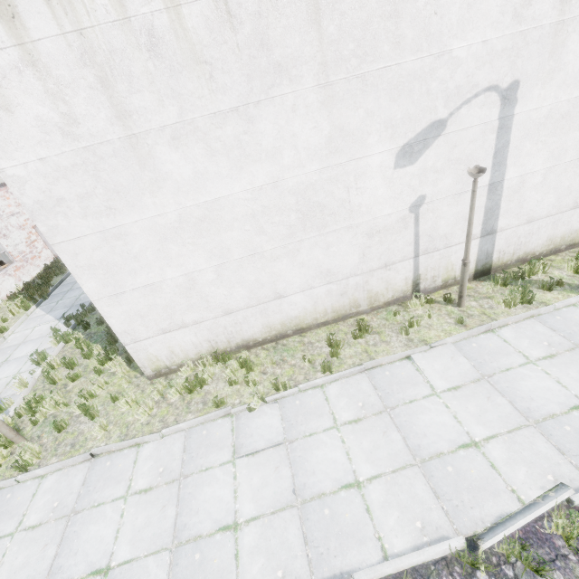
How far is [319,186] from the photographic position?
5.95m

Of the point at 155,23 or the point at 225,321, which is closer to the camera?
the point at 155,23

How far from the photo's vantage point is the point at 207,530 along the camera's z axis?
14.8ft

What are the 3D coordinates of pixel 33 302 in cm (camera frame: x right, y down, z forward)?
(-1197, 61, 1356)

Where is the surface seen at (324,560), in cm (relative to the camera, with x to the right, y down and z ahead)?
(47, 366, 391)

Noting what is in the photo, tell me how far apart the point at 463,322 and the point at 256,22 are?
7.09m

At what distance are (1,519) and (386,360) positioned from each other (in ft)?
26.3

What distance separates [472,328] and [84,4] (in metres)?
8.97

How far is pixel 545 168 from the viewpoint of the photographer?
6762 mm

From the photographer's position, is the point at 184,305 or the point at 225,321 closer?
the point at 184,305

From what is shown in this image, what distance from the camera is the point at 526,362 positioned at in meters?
5.65

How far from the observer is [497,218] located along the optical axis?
23.6ft

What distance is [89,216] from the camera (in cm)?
539

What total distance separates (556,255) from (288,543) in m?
9.67

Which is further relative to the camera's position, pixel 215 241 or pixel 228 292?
pixel 228 292

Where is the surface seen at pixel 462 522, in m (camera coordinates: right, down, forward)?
(2.34, 3.15, 3.92)

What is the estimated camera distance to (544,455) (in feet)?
14.2

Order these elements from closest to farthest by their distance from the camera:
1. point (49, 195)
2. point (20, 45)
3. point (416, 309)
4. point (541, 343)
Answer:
point (20, 45)
point (49, 195)
point (541, 343)
point (416, 309)

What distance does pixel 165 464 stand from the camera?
5.56 meters

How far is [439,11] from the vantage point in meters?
4.88

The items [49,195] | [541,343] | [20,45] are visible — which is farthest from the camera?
[541,343]

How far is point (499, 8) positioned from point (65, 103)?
293 inches

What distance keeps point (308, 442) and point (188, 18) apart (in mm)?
7163
